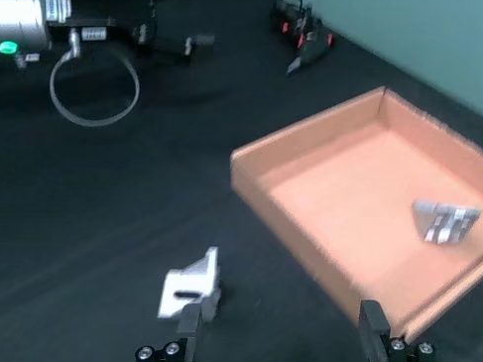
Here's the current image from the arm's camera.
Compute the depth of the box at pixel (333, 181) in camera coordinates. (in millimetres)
It's about 382 millimetres away.
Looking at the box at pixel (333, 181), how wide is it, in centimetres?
Around 20.6 centimetres across.
